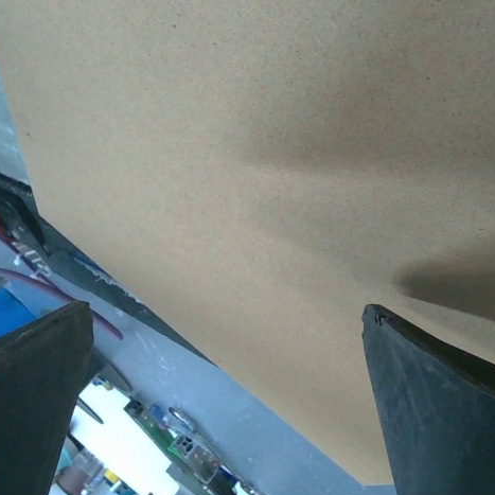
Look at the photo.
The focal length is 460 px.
The off-center distance of the brown backing board at (305, 159) from the gripper centerline is 2.5 cm right.
The brown backing board at (305, 159) has a depth from the camera of 14.3 cm.
